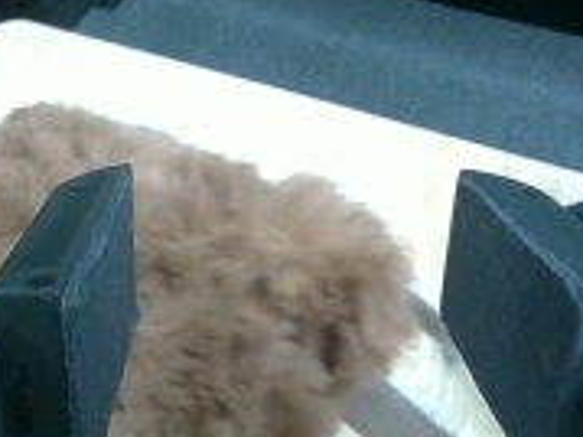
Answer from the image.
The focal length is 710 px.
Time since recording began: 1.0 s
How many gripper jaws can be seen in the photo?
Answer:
Two gripper jaws can be seen.
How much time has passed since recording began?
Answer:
1.0 s has passed since recording began.
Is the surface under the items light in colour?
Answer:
Yes, the surface is light in colour.
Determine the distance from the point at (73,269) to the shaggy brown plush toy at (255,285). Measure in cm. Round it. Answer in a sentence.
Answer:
distance from the point at (73,269) to the shaggy brown plush toy at (255,285) is roughly 6 cm
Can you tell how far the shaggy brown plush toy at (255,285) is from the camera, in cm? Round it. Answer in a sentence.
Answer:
Looking through the camera, the shaggy brown plush toy at (255,285) is about 13 cm away.
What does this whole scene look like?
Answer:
A shaggy brown item lies on a pale, brightly lit surface, with a grey strip showing beside it. Two dark gripper jaws come in from the left and right edges. A bluish-grey area is visible beyond the pale surface.
